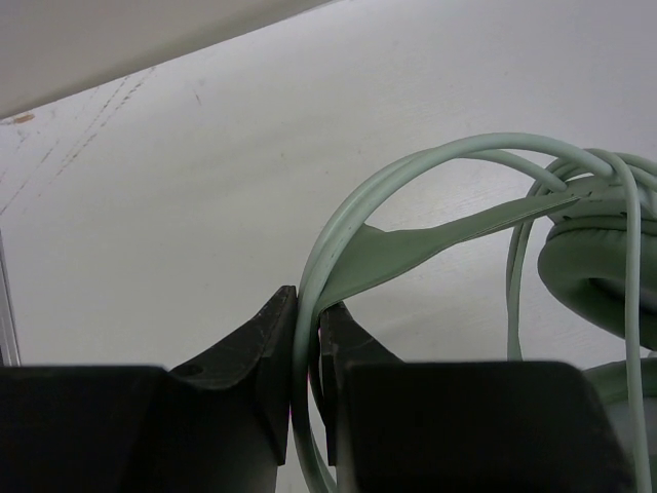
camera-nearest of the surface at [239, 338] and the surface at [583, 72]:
the surface at [239, 338]
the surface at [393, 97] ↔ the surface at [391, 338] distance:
28.0 cm
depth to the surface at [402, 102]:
47.2 cm
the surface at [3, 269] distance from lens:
49.4 cm
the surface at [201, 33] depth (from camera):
49.9 cm
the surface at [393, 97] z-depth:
47.4 cm
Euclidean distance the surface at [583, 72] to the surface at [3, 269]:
73.4 cm
